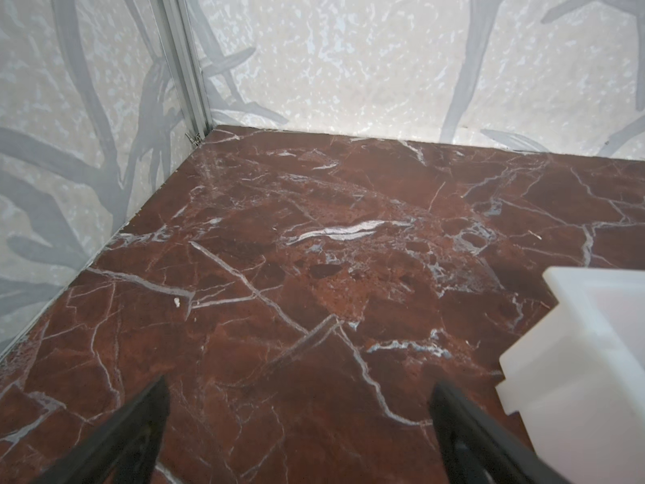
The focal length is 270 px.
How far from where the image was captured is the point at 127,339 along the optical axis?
185 millimetres

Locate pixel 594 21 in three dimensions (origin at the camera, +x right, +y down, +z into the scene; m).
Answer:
(0.296, -0.226, 0.325)

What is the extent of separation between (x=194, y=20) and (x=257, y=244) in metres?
0.336

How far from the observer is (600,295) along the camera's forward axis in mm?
138

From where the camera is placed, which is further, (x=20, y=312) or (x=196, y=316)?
(x=20, y=312)

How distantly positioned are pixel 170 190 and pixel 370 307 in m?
0.252

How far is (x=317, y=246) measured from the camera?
0.253 meters

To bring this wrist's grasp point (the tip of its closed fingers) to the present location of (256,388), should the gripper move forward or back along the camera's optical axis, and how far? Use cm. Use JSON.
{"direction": "forward", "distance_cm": 7.6}

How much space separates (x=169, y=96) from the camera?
38.5cm

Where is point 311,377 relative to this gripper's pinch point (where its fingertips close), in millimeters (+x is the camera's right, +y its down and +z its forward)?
(2, 32, 83)

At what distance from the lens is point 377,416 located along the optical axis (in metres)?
0.165

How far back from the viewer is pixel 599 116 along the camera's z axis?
38.1 centimetres

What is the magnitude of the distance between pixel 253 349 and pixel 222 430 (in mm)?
47

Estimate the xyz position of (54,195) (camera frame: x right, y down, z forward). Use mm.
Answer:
(-266, -44, 246)

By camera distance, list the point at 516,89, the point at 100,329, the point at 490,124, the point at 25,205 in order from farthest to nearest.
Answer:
the point at 490,124, the point at 516,89, the point at 25,205, the point at 100,329

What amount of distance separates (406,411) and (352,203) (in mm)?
186

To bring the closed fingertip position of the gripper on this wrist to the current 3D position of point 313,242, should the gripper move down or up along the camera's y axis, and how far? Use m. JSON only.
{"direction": "up", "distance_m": 0.050}

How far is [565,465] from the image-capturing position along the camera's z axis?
137 mm

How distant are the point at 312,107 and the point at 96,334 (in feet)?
1.240

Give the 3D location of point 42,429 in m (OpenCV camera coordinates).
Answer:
(-0.165, 0.104, 0.147)

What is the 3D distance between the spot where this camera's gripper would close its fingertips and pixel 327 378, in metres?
0.090

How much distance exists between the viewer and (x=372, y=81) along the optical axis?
1.270 ft

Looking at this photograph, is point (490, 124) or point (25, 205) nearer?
point (25, 205)

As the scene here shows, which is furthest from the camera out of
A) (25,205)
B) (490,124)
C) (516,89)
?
(490,124)

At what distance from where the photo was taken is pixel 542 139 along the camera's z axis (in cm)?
40.7

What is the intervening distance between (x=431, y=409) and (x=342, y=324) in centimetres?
10.6
